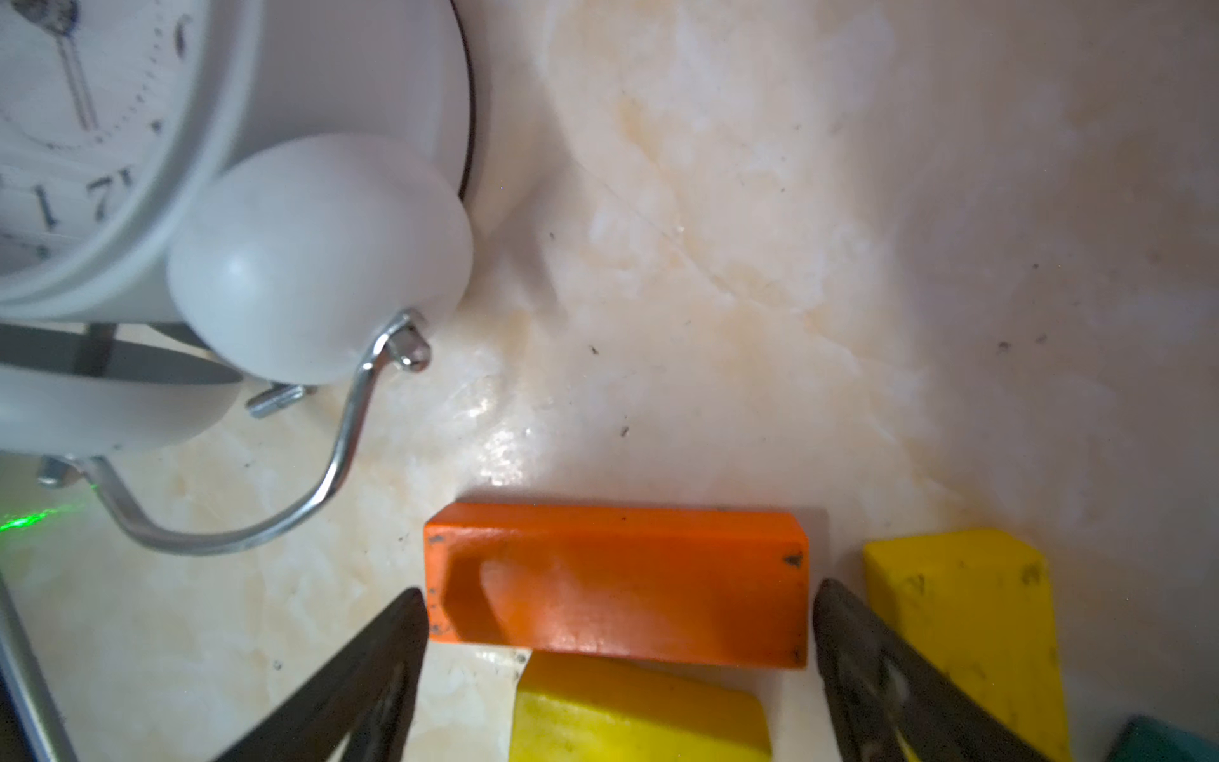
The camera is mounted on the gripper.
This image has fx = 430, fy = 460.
> Where along the depth axis is the orange bar, counting from the camera? Report lengths in inches. Digits only.
3.9
> Next: overall length of the orange bar. Report lengths in inches. Digits only.
3.5
